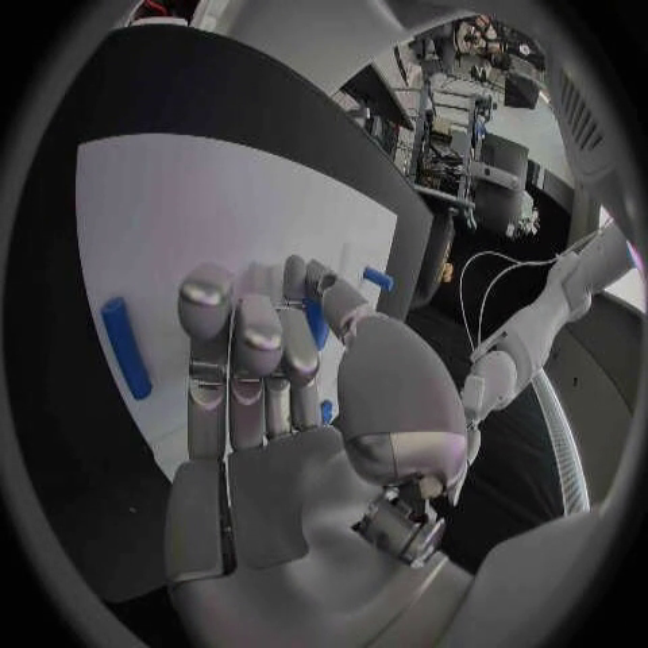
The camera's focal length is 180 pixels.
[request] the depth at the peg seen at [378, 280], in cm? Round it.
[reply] The depth is 24 cm.
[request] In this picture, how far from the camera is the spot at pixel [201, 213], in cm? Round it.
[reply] Around 9 cm.
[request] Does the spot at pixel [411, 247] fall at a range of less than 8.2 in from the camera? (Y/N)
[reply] N.
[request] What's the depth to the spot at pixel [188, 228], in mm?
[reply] Around 88 mm.
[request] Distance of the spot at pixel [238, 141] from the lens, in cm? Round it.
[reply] Maybe 9 cm.
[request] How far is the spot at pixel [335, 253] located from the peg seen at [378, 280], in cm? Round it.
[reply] They're about 8 cm apart.
